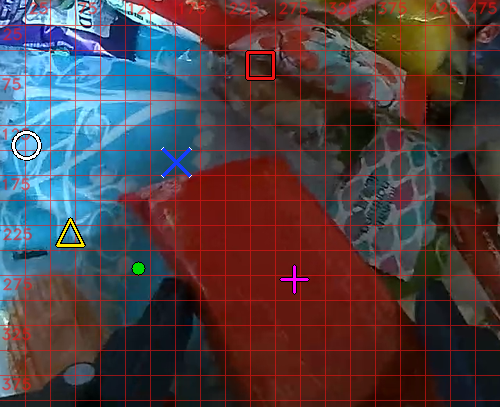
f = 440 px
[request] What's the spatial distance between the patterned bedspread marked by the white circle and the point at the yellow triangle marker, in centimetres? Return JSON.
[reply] {"estimate_cm": 3.9}
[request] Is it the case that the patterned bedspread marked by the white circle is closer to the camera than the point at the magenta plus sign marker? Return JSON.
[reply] {"estimate": false}
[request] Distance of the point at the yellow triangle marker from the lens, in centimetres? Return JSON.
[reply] {"estimate_cm": 14.1}
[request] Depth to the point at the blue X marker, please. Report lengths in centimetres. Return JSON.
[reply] {"estimate_cm": 16.3}
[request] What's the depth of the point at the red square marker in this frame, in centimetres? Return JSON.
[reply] {"estimate_cm": 15.4}
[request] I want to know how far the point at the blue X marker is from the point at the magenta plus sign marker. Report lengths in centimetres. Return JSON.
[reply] {"estimate_cm": 7.2}
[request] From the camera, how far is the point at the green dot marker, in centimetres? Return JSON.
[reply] {"estimate_cm": 14.3}
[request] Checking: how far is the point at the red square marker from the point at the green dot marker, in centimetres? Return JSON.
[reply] {"estimate_cm": 8.3}
